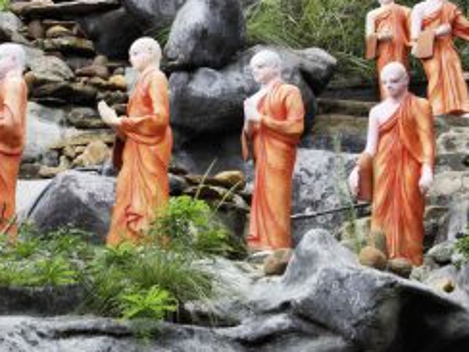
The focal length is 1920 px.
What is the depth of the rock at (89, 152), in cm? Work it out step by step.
Opposite edges: (74, 157), (109, 157)
Physical span ≈ 33.9 cm
Apparent span = 109 - 74 = 35 px
Distance = focal length × physical span / apparent span = 1920 × 33.9 / 35 = 1859.7 cm
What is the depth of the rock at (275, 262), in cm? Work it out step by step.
Opposite edges: (263, 262), (289, 261)
Physical span ≈ 17.7 cm
Apparent span = √((289 - 263)² + (262 - 261)²) = 26 px
Distance = focal length × physical span / apparent span = 1920 × 17.7 / 26 = 1307.1 cm
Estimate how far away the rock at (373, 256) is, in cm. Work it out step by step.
Opposite edges: (359, 253), (387, 263)
Physical span ≈ 20.9 cm
Apparent span = √((387 - 359)² + (263 - 253)²) = 30 px
Distance = focal length × physical span / apparent span = 1920 × 20.9 / 30 = 1337.6 cm
